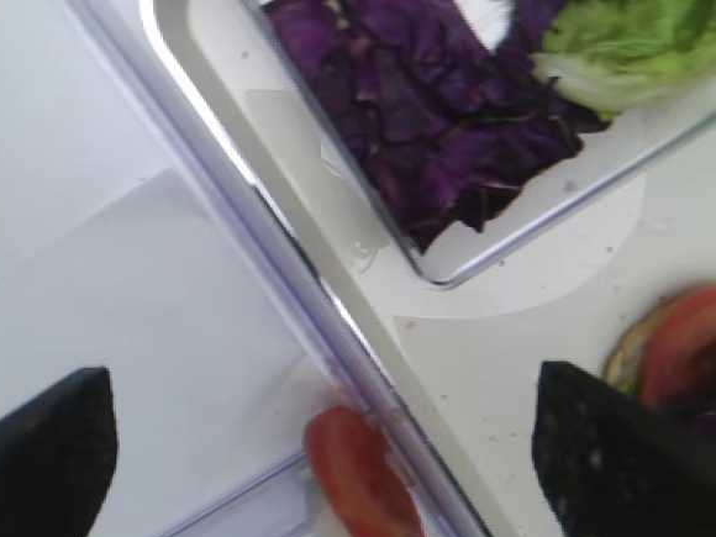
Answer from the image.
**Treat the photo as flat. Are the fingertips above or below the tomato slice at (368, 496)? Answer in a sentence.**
In the photo, the fingertips are above the tomato slice at (368, 496).

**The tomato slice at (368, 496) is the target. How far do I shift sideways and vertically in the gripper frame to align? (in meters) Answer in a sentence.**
The alignment correction needed for the tomato slice at (368, 496) in the gripper's frame is 0.015 m to the right and 0.076 m down.

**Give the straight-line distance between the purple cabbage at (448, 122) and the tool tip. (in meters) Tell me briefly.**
0.125 m away.

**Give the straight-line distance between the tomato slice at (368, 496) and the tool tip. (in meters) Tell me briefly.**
0.098 m away.

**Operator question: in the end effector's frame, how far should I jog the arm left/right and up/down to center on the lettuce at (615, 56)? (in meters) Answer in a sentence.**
The sideways and vertical offset from the gripper's axis to the lettuce at (615, 56) is 0.102 m to the right and 0.061 m up.

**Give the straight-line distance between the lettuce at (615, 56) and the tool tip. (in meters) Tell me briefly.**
0.168 m away.

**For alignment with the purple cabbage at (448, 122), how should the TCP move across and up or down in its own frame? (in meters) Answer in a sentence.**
Move the gripper 0.044 m to the right and 0.040 m up.

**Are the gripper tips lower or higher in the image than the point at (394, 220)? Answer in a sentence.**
In the image, the gripper tips appear lower than the point at (394, 220).

